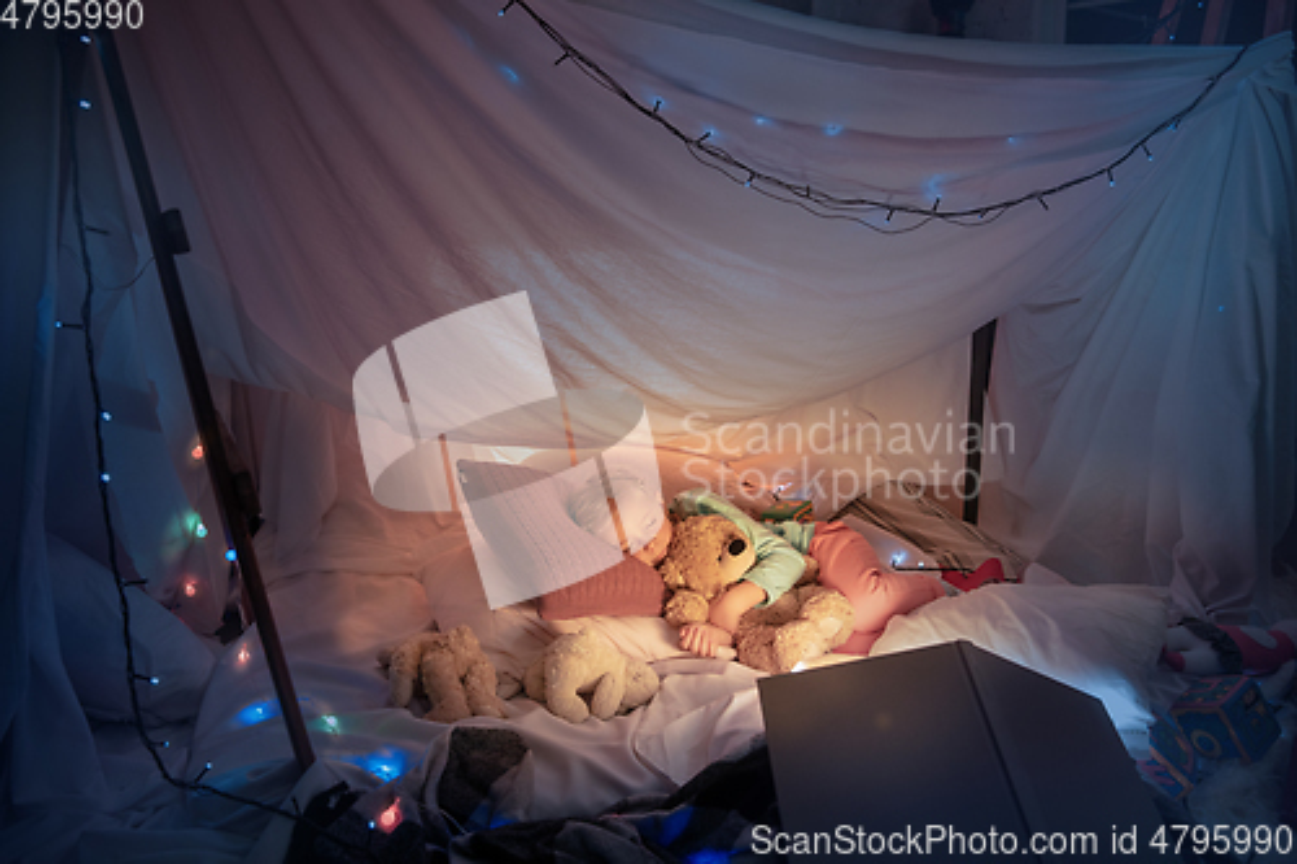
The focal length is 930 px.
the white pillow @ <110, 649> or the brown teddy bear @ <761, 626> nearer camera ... The white pillow.
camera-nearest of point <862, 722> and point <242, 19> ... Point <862, 722>.
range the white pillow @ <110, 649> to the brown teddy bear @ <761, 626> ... 1.22m.
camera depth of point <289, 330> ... 1.81m.
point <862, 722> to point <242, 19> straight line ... 1.45m.
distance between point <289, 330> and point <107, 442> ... 0.37m.
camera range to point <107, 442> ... 1.68m.
